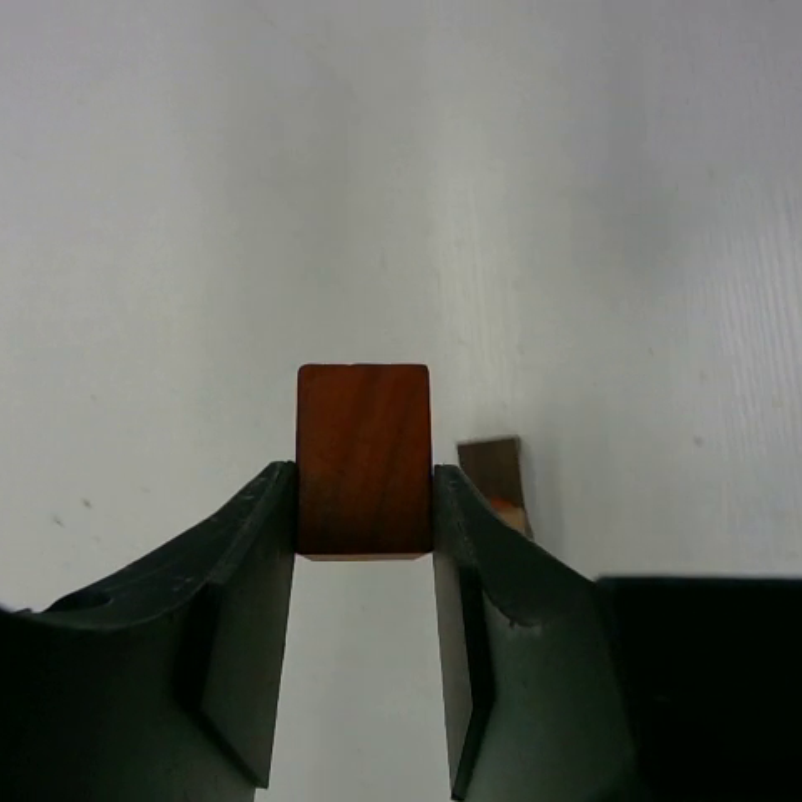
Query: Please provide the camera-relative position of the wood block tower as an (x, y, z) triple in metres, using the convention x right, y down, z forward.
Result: (0.054, 0.036, 0.350)
